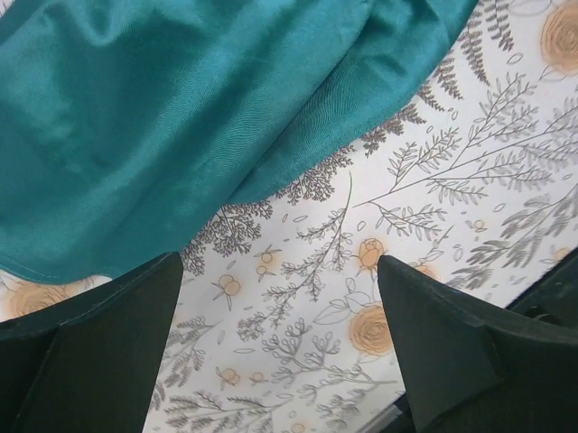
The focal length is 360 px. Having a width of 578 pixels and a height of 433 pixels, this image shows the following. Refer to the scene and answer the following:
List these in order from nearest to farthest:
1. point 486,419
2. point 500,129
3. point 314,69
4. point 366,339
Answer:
1. point 486,419
2. point 314,69
3. point 500,129
4. point 366,339

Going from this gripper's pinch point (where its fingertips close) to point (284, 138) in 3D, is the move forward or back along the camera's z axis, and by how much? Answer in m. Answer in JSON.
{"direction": "forward", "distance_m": 0.042}

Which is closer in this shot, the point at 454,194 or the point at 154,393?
the point at 454,194

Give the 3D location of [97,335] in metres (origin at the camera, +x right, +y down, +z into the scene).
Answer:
(-0.044, 0.027, 0.083)

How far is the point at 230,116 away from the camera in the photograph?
7.28 inches

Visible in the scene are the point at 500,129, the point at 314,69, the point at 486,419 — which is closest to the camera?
the point at 486,419

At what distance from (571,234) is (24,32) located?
13.38 inches

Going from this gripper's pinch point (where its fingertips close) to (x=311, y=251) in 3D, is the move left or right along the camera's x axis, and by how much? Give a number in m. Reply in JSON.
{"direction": "right", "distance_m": 0.020}

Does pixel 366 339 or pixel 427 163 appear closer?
pixel 427 163

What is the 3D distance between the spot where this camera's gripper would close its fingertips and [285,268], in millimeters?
81

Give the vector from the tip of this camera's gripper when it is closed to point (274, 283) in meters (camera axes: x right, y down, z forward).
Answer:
(-0.004, 0.024, 0.082)

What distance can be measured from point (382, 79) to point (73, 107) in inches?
6.33

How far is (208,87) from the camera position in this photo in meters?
0.174

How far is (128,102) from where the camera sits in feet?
0.580

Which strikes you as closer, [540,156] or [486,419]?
[486,419]

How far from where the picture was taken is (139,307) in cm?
10.7

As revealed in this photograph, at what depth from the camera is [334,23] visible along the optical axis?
0.566 ft

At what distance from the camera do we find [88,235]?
209mm

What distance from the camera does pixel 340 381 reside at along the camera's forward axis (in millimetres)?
253

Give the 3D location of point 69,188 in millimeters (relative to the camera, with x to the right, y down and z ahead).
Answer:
(-118, -17, 195)

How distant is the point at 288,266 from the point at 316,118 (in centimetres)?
9.4

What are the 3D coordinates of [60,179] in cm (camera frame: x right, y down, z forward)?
(-12.2, -2.2, 19.3)

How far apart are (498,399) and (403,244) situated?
6.61 inches

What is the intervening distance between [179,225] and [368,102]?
12.8cm

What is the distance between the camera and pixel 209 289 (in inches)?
9.03

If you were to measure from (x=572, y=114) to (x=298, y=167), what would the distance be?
175 millimetres

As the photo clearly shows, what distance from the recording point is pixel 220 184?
19.6cm
